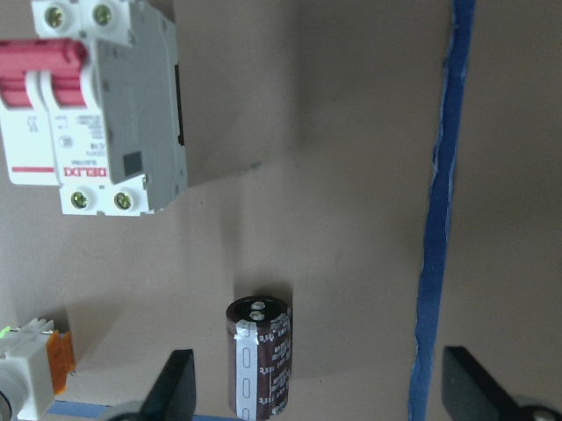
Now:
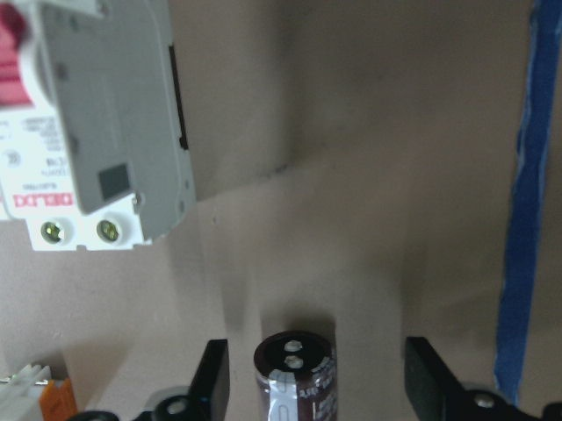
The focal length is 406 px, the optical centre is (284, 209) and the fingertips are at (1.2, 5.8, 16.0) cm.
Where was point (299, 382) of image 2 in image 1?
[260, 329]
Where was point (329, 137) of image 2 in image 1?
[294, 143]
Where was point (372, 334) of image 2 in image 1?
[321, 301]
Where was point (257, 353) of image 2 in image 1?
[229, 309]
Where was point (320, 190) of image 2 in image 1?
[285, 184]
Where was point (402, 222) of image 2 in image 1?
[348, 211]
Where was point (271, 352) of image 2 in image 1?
[240, 309]
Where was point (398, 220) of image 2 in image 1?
[344, 210]
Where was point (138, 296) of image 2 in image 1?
[134, 263]
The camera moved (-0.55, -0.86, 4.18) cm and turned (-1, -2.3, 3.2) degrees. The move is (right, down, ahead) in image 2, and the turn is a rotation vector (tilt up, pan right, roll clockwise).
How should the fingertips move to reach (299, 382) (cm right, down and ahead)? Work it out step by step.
Same point in image 1: (260, 329)
Lens distortion: small
Without the rotation = (260, 329) rotated by (1, 2.3, -3.2) degrees = (283, 322)
Shift in y = 322 - 382 = -60 px
Pixels from centre = 322 - 209 = 113 px
Depth = (focal length * move down - pixels from centre * move ahead) / shift = (406 * (-0.86) - 113 * 4.18) / (-60) = (-349.16 - 472.34) / (-60) = -821.5 / (-60) = 13.7 cm
Right of the camera = (x - centre x) * depth / focal length = (299 - 284) * 13.7 / 406 = 0.5 cm
Down from the camera = (y - centre y) * depth / focal length = (382 - 209) * 13.7 / 406 = 5.8 cm
Offset = (right, down, depth) - fingertips = (0.5, 5.8, 13.7) - (1.2, 5.8, 16.0) = (-0.7, 0.0, -2.3) cm
Is that point where the fingertips would close? yes
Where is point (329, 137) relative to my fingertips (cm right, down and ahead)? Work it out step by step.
Same point in image 1: (294, 143)
Lens distortion: small
Without the rotation = (294, 143) rotated by (1, 2.3, -3.2) degrees = (306, 135)
Shift in x = 306 - 329 = -23 px
Pixels from centre = 306 - 284 = 22 px
Depth = (focal length * move right - pixels from centre * move ahead) / shift = (406 * (-0.55) - 22 * 4.18) / (-23) = (-223.3 - 91.96) / (-23) = -315.26 / (-23) = 13.7 cm
Right of the camera = (x - centre x) * depth / focal length = (329 - 284) * 13.7 / 406 = 1.5 cm
Down from the camera = (y - centre y) * depth / focal length = (137 - 209) * 13.7 / 406 = -2.4 cm
Offset = (right, down, depth) - fingertips = (1.5, -2.4, 13.7) - (1.2, 5.8, 16.0) = (0.3, -8.2, -2.3) cm
Is that point where the fingertips would close? no
